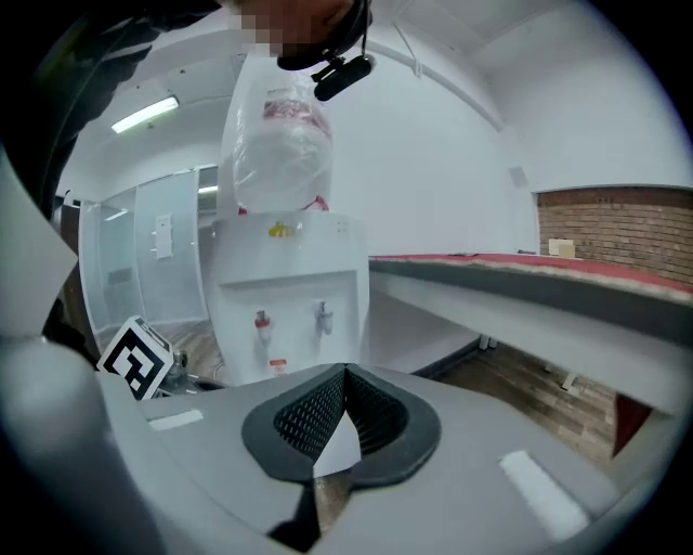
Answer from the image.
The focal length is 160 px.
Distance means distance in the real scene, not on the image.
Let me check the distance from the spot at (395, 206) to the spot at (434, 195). around 26.6 cm
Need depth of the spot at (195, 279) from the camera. around 190.9 cm
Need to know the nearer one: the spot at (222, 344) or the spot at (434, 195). the spot at (222, 344)
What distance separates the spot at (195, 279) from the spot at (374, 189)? around 269.5 cm
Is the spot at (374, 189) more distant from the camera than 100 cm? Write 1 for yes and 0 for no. 0
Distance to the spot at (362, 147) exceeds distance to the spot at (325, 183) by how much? around 25.1 cm
